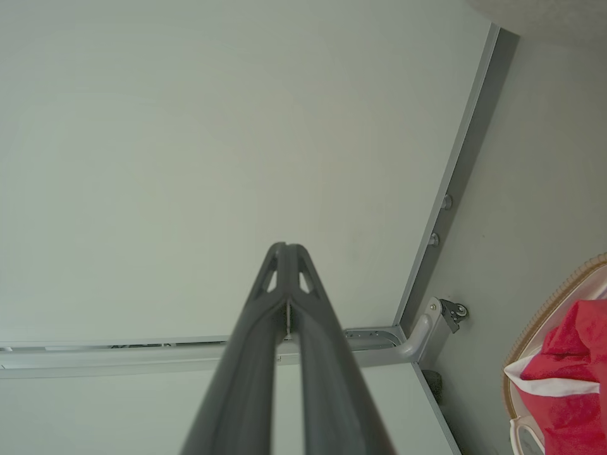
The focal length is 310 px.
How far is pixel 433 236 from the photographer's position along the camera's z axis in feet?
2.816

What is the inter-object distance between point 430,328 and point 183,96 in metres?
0.744

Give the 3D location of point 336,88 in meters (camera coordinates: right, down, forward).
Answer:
(0.060, -0.256, 0.573)

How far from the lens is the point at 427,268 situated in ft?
2.996

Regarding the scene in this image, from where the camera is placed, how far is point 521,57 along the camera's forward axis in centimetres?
58.6

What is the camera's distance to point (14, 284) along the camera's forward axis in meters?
0.666

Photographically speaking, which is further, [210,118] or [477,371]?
[477,371]

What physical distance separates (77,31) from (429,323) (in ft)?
3.011

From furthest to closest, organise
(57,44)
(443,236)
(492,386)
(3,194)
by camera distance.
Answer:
(443,236) → (492,386) → (3,194) → (57,44)

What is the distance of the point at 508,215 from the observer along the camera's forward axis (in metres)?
0.631

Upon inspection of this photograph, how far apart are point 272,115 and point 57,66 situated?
0.375 m

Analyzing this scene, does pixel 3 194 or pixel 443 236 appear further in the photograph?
pixel 443 236

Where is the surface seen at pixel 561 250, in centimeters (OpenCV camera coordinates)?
(41.6, 3.7, 52.4)

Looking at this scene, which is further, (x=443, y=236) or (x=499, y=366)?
(x=443, y=236)

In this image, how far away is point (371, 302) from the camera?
89.0cm

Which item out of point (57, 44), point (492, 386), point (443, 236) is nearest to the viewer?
point (57, 44)

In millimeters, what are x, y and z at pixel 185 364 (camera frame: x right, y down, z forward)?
(-295, 344, 752)

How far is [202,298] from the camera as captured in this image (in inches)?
30.96

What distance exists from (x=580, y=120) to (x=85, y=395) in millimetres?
1080

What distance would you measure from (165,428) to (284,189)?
0.572m

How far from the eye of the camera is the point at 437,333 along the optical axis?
858mm

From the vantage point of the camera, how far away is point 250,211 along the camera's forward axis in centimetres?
68.1

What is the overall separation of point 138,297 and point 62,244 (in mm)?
217
